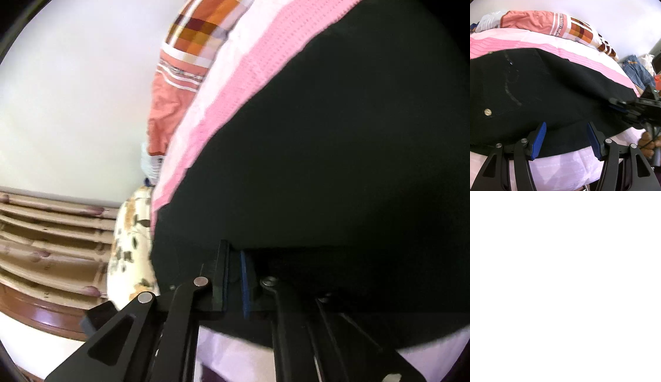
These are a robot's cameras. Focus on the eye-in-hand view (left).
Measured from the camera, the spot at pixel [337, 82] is 8.8 centimetres away.
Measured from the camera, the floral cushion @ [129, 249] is 68.1 centimetres away.
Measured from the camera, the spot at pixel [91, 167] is 72.9 centimetres away.
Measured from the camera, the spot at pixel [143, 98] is 51.6 centimetres away.
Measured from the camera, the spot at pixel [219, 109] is 25.2 centimetres away.
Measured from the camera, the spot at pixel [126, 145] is 69.0 centimetres away.
